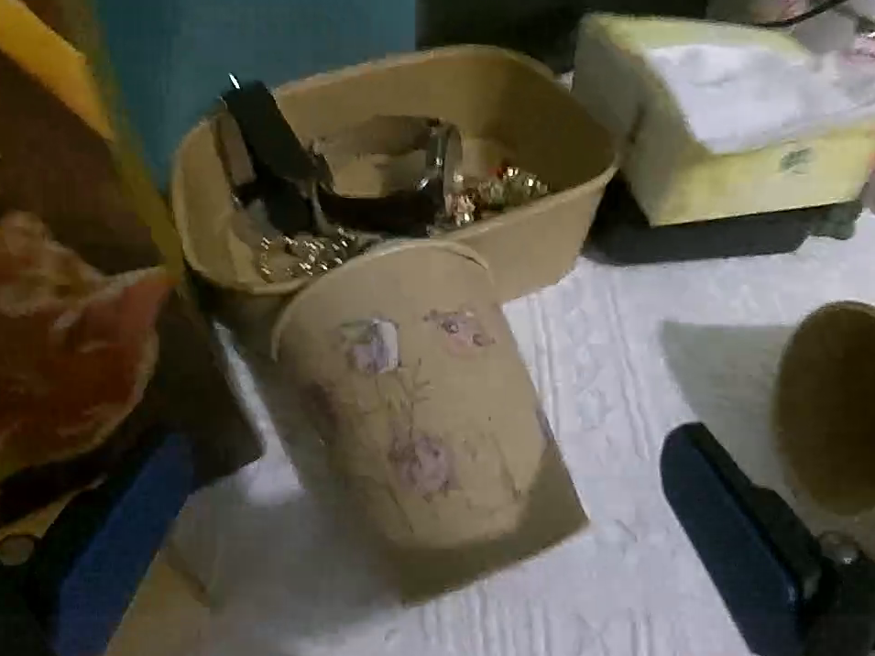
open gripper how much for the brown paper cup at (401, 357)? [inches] 2.3 in
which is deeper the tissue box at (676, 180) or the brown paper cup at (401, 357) the tissue box
